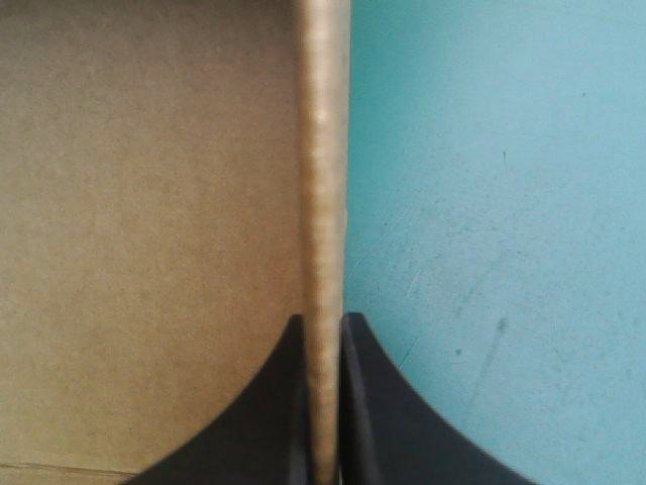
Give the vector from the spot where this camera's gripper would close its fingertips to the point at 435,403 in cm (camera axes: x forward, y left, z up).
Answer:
(23.8, -8.0, -10.0)

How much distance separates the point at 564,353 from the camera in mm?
357

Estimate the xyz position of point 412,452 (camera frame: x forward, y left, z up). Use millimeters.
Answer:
(67, -12, -31)

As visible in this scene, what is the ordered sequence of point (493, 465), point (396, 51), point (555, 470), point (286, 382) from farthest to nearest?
1. point (396, 51)
2. point (555, 470)
3. point (286, 382)
4. point (493, 465)

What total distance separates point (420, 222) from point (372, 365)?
0.330 metres

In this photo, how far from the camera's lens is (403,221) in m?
0.419

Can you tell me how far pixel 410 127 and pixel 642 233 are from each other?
20.0 centimetres

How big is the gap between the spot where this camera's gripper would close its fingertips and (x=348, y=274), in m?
0.289

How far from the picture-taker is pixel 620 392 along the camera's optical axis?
0.342m

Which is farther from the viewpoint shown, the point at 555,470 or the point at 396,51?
the point at 396,51

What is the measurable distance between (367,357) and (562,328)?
1.041 feet

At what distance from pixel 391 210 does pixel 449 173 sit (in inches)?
2.35

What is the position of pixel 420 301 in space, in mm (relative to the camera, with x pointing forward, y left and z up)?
(391, -77, -65)

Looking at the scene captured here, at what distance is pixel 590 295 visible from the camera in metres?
0.369

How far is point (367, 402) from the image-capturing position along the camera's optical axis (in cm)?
8.2

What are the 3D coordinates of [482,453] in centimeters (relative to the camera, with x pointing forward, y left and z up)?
(6.8, -2.2, -3.2)

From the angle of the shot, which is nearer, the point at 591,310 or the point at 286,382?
the point at 286,382

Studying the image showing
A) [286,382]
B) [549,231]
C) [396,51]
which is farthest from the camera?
[396,51]

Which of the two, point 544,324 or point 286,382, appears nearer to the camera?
point 286,382

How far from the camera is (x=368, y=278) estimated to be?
406 millimetres

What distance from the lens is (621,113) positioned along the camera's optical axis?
1.373 feet

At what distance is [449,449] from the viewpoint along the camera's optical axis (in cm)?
6.8

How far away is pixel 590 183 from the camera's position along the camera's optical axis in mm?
401

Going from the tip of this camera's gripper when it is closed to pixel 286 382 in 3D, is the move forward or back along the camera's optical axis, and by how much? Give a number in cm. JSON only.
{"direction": "back", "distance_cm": 3.6}

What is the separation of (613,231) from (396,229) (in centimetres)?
16.3

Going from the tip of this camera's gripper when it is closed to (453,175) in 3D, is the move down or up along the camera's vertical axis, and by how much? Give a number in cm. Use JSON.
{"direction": "up", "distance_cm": 7.0}

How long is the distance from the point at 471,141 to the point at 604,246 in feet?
0.434
